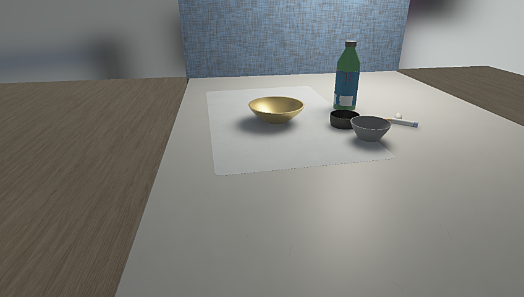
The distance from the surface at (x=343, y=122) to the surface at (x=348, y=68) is 17.4 cm.
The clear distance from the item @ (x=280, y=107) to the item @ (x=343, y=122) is 6.7 cm.
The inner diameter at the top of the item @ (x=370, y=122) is 8.5 cm.
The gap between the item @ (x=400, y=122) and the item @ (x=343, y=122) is 6.4 cm.
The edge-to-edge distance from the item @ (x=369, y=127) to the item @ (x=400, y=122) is 8.1 cm.
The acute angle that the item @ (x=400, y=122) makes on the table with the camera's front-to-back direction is 58°.
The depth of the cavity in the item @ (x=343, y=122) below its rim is 2.1 cm.
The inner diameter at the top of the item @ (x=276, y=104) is 13.5 cm.
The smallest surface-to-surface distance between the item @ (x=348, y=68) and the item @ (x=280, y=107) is 12.2 cm.
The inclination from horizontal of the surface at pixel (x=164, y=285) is 0°.
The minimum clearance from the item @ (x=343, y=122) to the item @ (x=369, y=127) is 1.4 cm.
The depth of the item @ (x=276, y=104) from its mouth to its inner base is 3.9 cm.
